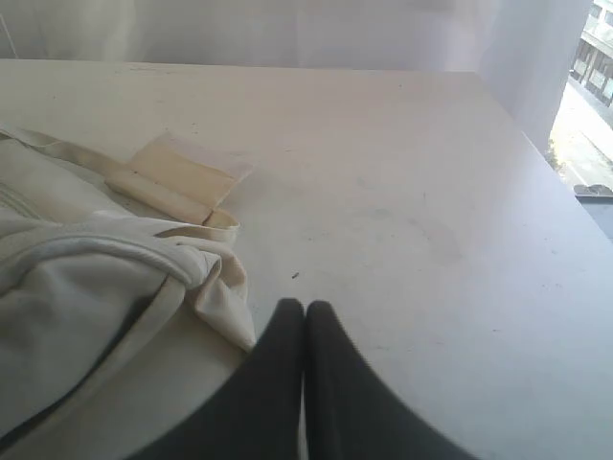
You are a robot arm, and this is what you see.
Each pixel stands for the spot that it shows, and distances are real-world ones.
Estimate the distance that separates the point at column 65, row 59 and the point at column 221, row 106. about 34.3 centimeters
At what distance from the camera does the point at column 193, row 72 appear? about 67.5 centimeters
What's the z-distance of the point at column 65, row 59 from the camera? about 75.6 centimeters
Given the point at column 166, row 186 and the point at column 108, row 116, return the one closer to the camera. the point at column 166, row 186
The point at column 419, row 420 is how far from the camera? about 7.1 centimeters
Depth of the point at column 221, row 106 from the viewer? about 58.6 centimeters
